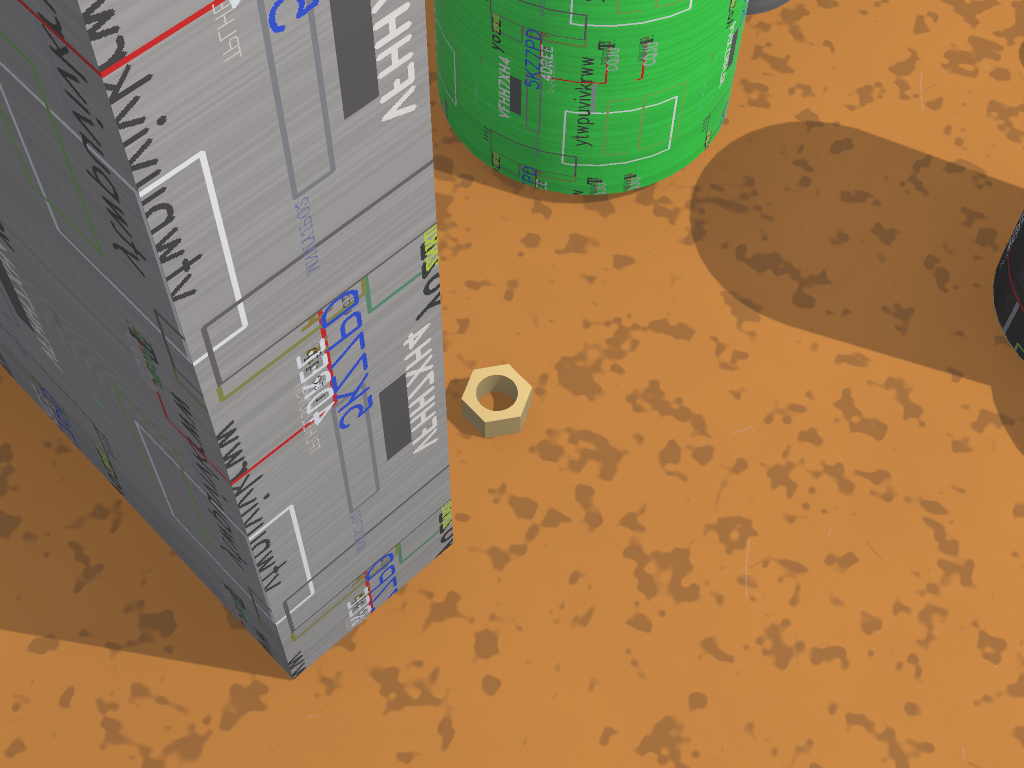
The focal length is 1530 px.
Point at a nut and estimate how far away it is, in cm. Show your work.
Location: (496, 383)
Endpoints: (462, 406), (531, 395)
Size in the image = √((531 - 462)² + (406 - 395)²) = 70 px
Real size ≈ 1.8 cm
Distance = focal length · real size / size in the image = 1530 · 1.8 / 70 = 39.3 cm
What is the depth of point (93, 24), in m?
0.178
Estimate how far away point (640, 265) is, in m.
0.426
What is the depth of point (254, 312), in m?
0.244
